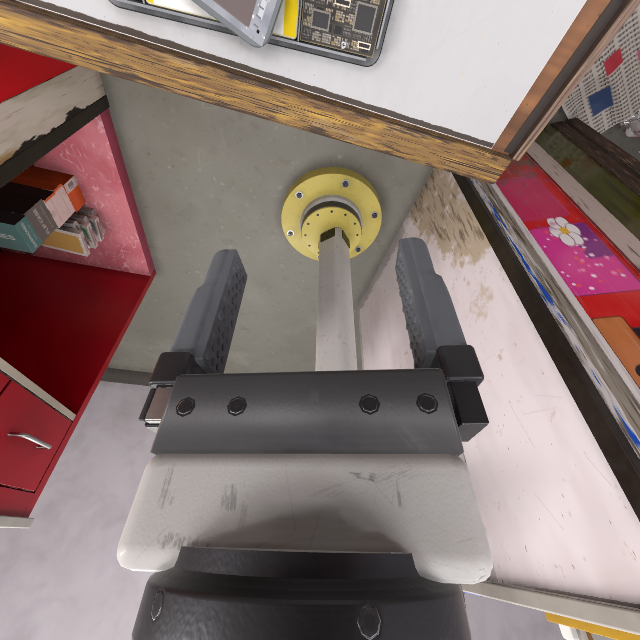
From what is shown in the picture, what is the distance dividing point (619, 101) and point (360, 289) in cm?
95.5

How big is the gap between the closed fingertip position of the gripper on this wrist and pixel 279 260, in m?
1.138

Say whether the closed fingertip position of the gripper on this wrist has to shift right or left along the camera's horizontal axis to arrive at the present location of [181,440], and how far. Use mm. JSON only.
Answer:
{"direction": "left", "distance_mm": 31}

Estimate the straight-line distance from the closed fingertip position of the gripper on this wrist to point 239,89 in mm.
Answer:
155

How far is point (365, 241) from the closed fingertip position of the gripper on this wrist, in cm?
101.1

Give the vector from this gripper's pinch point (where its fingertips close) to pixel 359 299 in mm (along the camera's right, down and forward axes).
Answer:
(198, -75, 1294)

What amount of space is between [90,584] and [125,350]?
4.011 feet

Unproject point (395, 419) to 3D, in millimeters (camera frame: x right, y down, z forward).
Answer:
(17, 22, 63)

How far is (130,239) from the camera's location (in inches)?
43.05

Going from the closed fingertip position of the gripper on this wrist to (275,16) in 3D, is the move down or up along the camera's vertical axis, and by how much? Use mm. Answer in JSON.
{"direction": "up", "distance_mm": 140}

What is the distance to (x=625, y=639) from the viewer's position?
346mm

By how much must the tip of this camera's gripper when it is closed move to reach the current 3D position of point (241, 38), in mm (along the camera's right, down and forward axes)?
(-45, -135, 37)

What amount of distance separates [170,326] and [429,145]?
171.2 centimetres

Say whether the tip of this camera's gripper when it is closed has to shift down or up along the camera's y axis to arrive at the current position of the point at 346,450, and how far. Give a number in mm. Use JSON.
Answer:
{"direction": "down", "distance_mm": 55}

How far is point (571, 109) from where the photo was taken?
77.4cm

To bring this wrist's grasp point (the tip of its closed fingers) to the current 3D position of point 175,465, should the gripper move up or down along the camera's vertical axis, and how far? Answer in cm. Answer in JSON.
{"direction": "down", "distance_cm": 5.9}

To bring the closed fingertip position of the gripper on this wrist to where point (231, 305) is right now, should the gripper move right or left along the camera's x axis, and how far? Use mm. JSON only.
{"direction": "left", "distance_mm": 34}

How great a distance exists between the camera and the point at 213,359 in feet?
0.317

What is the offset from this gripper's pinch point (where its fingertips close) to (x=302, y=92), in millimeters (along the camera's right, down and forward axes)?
(-11, -130, 70)

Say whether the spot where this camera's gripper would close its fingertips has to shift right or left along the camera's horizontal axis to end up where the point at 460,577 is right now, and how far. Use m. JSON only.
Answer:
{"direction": "right", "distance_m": 0.024}
